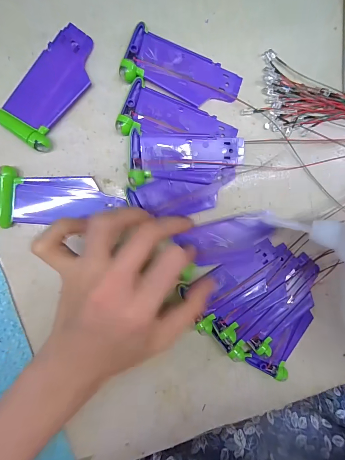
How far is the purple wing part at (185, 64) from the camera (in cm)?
20.4
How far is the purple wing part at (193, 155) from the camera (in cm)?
20.9
